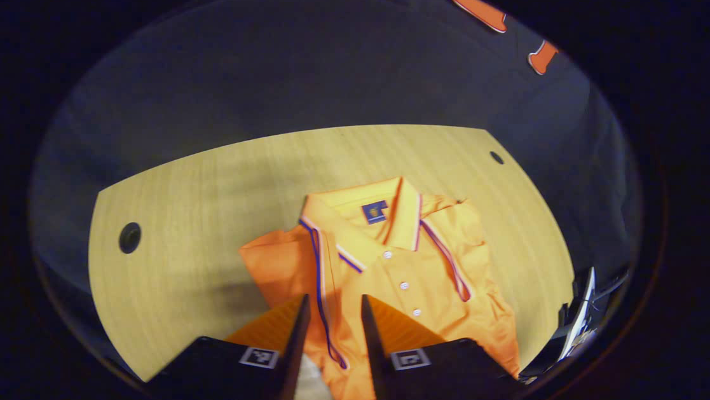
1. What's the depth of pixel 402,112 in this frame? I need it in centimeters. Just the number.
40.3
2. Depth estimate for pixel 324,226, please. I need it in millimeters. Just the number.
249
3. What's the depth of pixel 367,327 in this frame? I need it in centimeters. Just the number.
10.5
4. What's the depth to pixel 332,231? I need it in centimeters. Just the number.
24.7
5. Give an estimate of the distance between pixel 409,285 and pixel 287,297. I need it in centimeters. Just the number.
14.9
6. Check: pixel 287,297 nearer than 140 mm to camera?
No
